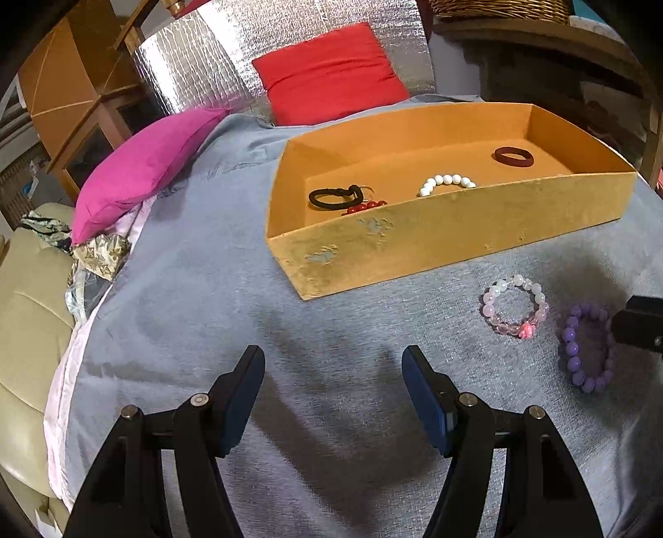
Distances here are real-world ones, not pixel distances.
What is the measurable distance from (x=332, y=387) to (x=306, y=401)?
0.018m

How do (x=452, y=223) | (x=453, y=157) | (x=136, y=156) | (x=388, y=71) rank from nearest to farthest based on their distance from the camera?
(x=452, y=223) → (x=453, y=157) → (x=136, y=156) → (x=388, y=71)

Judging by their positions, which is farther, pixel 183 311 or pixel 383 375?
pixel 183 311

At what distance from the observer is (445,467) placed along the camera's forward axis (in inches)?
3.74

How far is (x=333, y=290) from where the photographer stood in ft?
0.592

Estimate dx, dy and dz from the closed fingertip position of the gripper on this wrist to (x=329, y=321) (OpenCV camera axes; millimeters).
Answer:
(-1, -9, 44)

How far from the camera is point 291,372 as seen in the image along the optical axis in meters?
0.160

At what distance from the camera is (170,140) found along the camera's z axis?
0.360m

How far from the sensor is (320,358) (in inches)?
6.28

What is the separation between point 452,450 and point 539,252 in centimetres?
17.0

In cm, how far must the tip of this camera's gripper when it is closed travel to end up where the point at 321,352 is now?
3.4

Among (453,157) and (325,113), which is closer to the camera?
(453,157)

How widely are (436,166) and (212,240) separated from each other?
0.946ft

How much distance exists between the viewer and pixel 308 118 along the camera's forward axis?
58.3 cm

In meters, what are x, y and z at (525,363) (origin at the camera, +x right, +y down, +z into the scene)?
(0.112, 0.046, 0.111)

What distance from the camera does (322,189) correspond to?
0.853ft

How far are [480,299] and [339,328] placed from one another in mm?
97

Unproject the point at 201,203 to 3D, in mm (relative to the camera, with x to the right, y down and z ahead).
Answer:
(-232, -144, 397)

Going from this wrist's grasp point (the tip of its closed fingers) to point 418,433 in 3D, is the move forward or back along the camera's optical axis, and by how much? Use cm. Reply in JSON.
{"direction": "back", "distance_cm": 1.9}

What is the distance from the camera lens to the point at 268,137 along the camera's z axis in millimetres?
471

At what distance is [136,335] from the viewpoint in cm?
23.4

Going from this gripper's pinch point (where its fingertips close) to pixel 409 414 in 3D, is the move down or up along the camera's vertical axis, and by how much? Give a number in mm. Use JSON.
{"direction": "down", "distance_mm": 35}

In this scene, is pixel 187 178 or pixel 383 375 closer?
pixel 383 375

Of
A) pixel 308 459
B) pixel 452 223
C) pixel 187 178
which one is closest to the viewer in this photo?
pixel 308 459

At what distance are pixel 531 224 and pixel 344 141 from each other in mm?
230

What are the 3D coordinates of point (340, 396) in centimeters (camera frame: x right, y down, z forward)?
(0.5, 6.6, 14.0)

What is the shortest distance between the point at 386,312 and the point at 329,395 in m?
0.065
